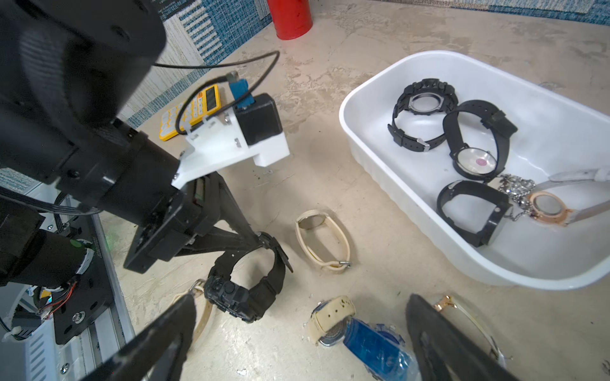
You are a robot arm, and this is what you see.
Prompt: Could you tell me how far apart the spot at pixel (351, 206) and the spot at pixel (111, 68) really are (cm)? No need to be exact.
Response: About 24 cm.

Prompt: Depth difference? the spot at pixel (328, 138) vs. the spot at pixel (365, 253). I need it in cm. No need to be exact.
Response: About 10 cm.

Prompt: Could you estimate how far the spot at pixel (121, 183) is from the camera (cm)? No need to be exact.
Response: About 14 cm.

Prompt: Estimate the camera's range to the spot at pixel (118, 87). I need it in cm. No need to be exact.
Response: About 11 cm.

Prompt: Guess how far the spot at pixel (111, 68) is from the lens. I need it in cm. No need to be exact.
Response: About 10 cm.

